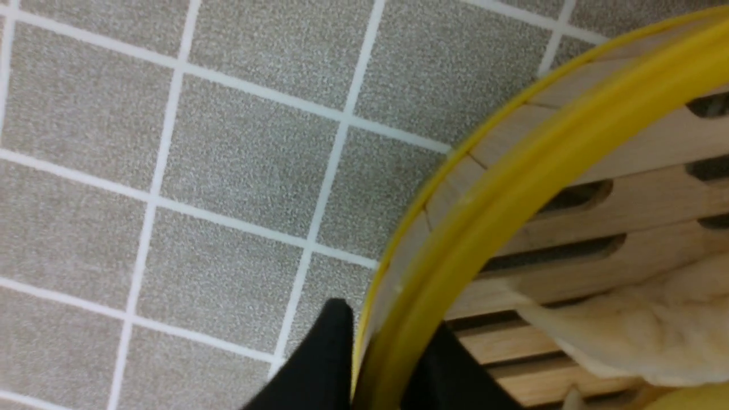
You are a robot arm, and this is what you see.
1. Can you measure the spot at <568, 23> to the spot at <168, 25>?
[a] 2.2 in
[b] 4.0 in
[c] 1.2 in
[b]
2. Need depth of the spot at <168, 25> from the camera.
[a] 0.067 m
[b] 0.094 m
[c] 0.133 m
[c]
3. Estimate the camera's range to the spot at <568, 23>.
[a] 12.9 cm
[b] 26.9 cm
[a]
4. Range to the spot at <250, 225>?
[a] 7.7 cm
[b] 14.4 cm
[b]
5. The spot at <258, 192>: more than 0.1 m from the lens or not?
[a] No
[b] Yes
[b]
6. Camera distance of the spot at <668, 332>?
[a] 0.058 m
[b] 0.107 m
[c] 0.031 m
[b]
